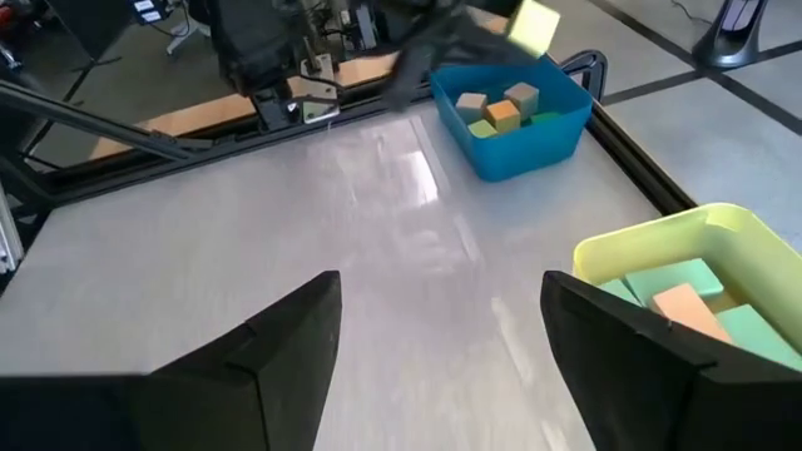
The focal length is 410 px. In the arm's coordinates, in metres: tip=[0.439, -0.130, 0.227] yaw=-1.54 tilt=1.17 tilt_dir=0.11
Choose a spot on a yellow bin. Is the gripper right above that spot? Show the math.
Yellow bin: pixel (717, 232)
Spot straight below the gripper: below the image
Gap right in the image ≈ 0.199 m
Gap up in the image ≈ 0.145 m
Image right, in the arm's axes = (cos(yaw), sin(yaw)) = (cos(-1.54), sin(-1.54)) = (0.031, -1.000)
Image up, in the arm's axes = (-sin(yaw), cos(yaw)) = (1.000, 0.031)
Move = gap right × image right + gap up × image up = 0.199 × (0.031, -1.000) + 0.145 × (1.000, 0.031) = (0.151, -0.195) m
Target = tip + move = (0.439, -0.130) + (0.151, -0.195) = (0.590, -0.325) m
Distance to move = √(0.151² + (-0.195)²) = 0.247 m
Lined up (within 0.02 m)? 0.247 ≥ 0.02, so no
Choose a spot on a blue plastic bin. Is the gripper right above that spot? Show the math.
Blue plastic bin: pixel (508, 154)
Spot straight below the gripper: below the image
Gap right in the image ≈ 0.070 m
Gap up in the image ≈ 0.277 m
Image right, in the arm's axes = (cos(yaw), sin(yaw)) = (cos(-1.54), sin(-1.54)) = (0.031, -1.000)
Image up, in the arm's axes = (-sin(yaw), cos(yaw)) = (1.000, 0.031)
Move = gap right × image right + gap up × image up = 0.070 × (0.031, -1.000) + 0.277 × (1.000, 0.031) = (0.279, -0.061) m
Target = tip + move = (0.439, -0.130) + (0.279, -0.061) = (0.718, -0.191) m
Distance to move = √(0.279² + (-0.061)²) = 0.286 m
Lined up (within 0.02 m)? 0.286 ≥ 0.02, so no
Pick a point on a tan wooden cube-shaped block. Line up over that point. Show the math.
Tan wooden cube-shaped block: pixel (503, 114)
Spot straight below the gripper: below the image
Gap right in the image ≈ 0.079 m
Gap up in the image ≈ 0.352 m
Image right, in the arm's axes = (cos(yaw), sin(yaw)) = (cos(-1.54), sin(-1.54)) = (0.031, -1.000)
Image up, in the arm's axes = (-sin(yaw), cos(yaw)) = (1.000, 0.031)
Move = gap right × image right + gap up × image up = 0.079 × (0.031, -1.000) + 0.352 × (1.000, 0.031) = (0.354, -0.068) m
Target = tip + move = (0.439, -0.130) + (0.354, -0.068) = (0.793, -0.198) m
Distance to move = √(0.354² + (-0.068)²) = 0.360 m
Lined up before moving (within 0.02 m)? 0.360 ≥ 0.02, so no
